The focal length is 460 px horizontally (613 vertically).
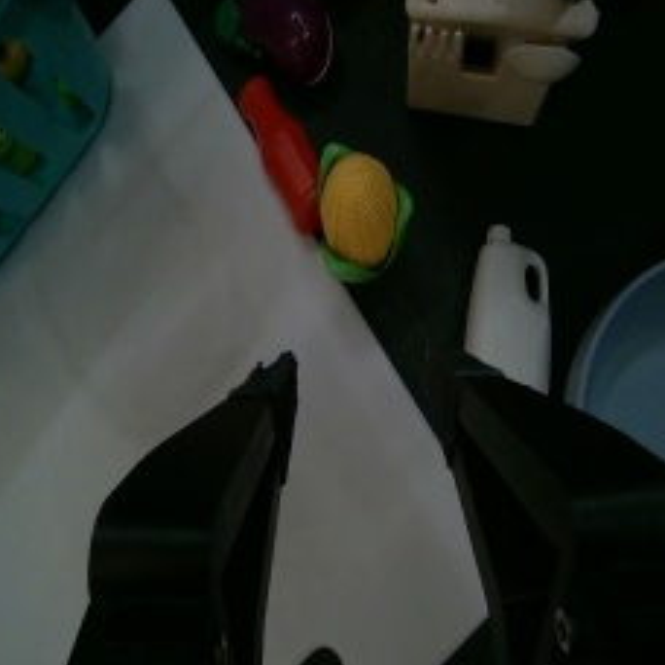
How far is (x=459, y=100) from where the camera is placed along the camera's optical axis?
21.5cm

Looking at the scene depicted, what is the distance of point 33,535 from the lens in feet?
0.825

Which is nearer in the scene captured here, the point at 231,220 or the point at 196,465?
the point at 196,465

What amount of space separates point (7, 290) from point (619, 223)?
335 mm

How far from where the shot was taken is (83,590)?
0.246m

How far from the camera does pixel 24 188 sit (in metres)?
0.242

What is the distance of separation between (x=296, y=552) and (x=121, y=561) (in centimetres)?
16.8

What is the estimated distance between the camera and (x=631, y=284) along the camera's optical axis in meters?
0.184

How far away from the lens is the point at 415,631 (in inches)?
8.56

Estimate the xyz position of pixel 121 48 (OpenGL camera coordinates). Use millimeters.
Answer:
(-127, 128, -271)

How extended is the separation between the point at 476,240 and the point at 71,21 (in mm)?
210

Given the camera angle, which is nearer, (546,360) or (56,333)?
(546,360)

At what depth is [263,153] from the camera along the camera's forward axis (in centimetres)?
23.1

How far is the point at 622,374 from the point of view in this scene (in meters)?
0.214

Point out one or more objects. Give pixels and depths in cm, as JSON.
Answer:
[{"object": "black table", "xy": [622, 88], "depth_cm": 22.4}, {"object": "white mat", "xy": [170, 380], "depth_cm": 24.6}]

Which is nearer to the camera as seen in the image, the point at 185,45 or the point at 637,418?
the point at 637,418

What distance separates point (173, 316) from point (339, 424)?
0.100 metres

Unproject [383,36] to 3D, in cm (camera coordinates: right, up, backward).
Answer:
(2.8, 12.2, -24.7)
